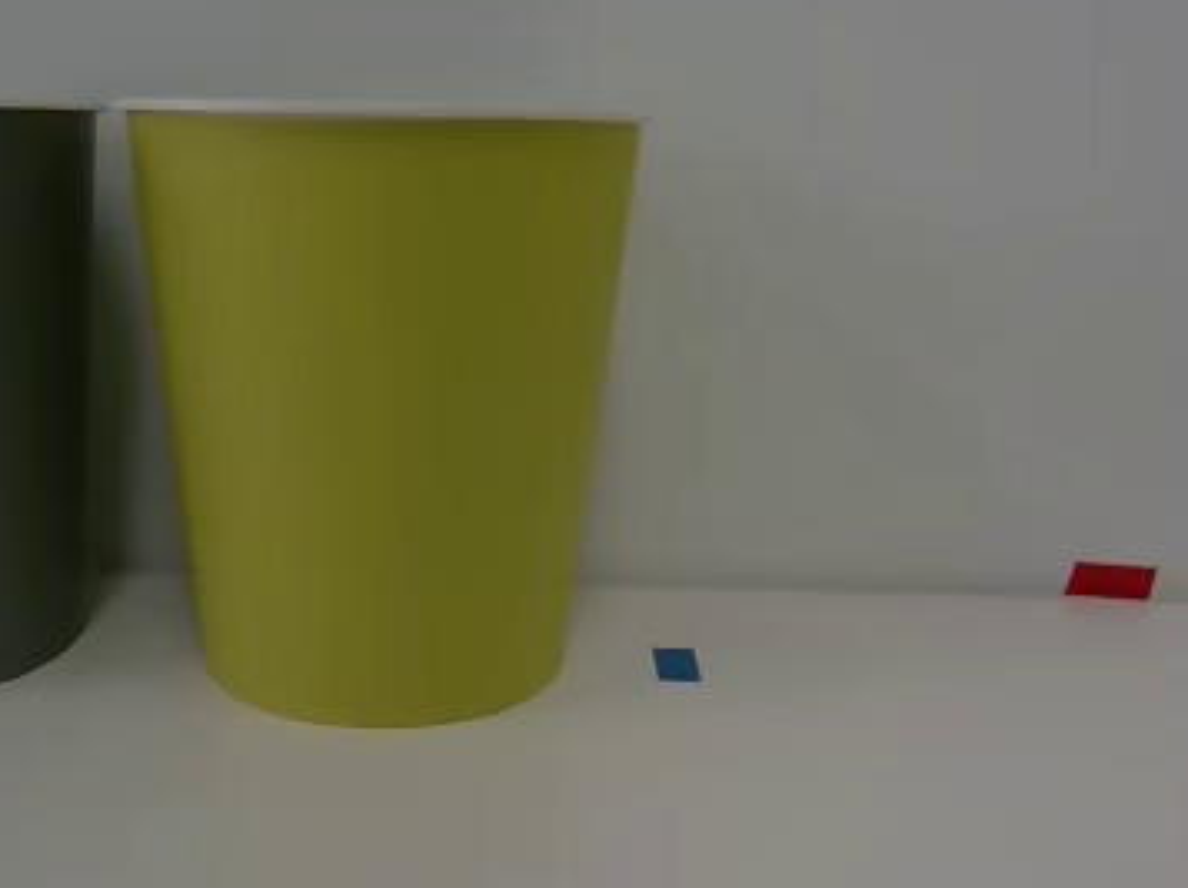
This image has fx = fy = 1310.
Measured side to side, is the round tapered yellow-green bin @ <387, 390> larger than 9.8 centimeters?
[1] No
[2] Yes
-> [2]
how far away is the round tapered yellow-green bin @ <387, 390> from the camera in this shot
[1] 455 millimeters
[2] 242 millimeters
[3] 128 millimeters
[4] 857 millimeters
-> [1]
